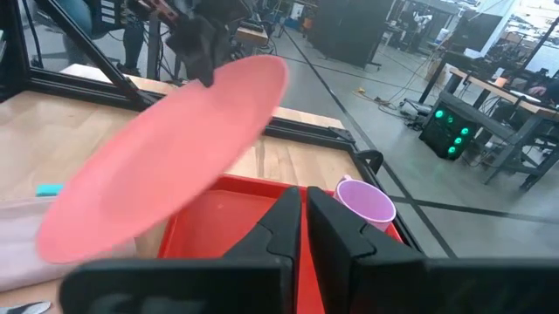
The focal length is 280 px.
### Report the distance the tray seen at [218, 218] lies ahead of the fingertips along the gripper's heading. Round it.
about 26 cm

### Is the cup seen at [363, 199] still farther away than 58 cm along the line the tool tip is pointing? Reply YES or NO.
NO

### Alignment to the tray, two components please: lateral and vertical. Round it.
10 cm left, then 18 cm down

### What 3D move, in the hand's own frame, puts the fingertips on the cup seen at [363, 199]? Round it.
11 cm right, then 15 cm down, then 28 cm forward

